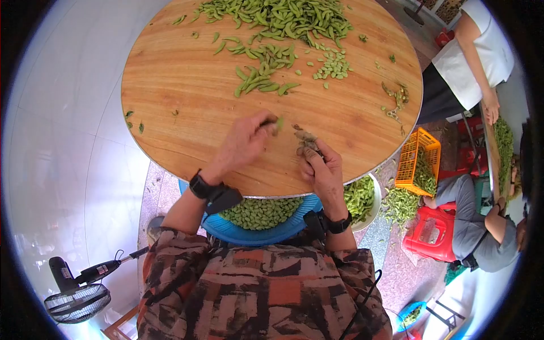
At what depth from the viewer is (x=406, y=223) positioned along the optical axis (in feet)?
3.343

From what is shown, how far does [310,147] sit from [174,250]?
0.322 meters

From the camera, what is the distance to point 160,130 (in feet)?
1.254

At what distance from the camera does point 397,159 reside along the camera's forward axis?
1073 millimetres

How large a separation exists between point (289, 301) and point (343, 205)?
0.201m

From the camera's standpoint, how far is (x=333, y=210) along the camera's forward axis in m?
0.312

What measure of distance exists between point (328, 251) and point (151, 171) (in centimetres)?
134.3

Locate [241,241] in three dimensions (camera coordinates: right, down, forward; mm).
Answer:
(-64, 180, 368)

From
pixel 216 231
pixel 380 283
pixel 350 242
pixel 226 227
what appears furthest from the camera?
pixel 380 283

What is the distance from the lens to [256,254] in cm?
30.7

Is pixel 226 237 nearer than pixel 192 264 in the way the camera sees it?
No

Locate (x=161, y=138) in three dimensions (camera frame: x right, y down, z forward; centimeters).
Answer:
(-27.9, -6.2, 38.2)

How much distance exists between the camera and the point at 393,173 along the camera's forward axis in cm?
107.5

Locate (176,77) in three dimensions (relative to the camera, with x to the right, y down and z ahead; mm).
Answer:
(-264, -243, 400)

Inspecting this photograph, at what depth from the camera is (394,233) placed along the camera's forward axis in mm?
1013

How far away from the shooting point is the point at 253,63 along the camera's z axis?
1.276 ft

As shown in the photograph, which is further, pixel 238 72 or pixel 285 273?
pixel 238 72

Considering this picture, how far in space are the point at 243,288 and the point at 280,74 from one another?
17.80 inches

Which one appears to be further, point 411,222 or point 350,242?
point 411,222

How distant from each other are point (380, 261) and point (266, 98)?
1441 millimetres

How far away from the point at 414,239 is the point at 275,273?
4.544 feet

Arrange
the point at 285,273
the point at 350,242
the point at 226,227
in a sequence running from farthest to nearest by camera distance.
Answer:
the point at 226,227, the point at 350,242, the point at 285,273

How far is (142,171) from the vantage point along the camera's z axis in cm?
103.8
